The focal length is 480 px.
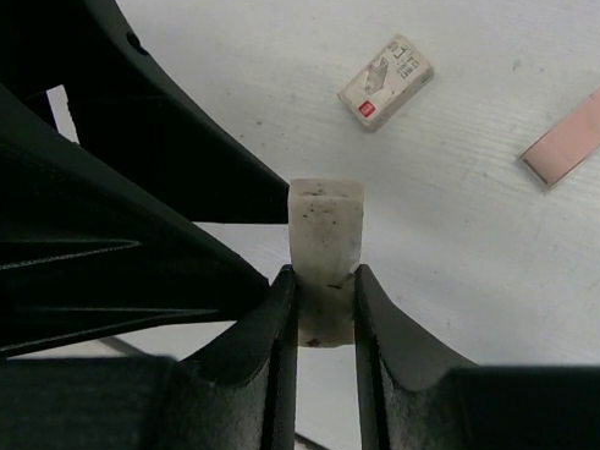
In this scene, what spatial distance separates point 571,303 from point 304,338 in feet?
0.62

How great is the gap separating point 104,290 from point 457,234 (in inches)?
8.51

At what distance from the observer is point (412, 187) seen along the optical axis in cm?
29.6

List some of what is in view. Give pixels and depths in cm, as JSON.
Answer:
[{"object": "whitish eraser", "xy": [325, 229], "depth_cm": 12.9}]

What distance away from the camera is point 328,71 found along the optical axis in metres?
0.32

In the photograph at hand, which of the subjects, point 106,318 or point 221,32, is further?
point 221,32

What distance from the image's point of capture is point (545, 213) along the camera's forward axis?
268 mm

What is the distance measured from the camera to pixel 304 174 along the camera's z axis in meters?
0.32

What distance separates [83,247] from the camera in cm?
11.9

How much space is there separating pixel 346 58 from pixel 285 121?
0.06 metres

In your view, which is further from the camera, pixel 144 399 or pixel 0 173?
pixel 0 173

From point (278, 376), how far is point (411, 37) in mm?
278

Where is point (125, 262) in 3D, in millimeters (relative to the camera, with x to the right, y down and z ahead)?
(-43, 9, 122)

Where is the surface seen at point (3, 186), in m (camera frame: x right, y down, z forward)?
(-0.065, -0.009, 0.109)

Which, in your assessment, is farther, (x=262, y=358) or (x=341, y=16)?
(x=341, y=16)

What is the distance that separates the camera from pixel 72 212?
11.3cm

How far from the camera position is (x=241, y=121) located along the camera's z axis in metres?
0.34

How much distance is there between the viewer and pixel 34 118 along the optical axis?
4.40 inches
